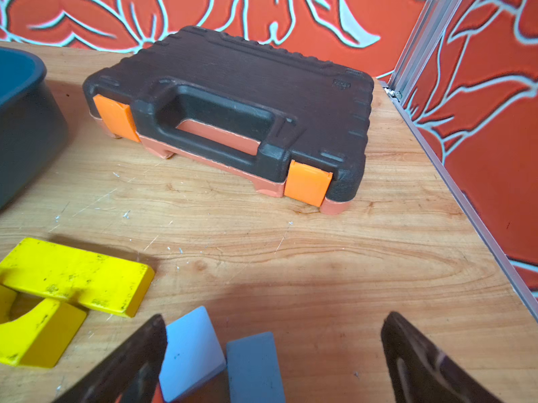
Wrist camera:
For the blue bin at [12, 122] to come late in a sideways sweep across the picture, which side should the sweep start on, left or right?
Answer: Right
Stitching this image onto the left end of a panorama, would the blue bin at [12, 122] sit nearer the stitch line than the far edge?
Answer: No
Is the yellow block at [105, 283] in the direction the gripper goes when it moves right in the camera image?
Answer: No
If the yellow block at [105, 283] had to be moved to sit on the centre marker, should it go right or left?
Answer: Right
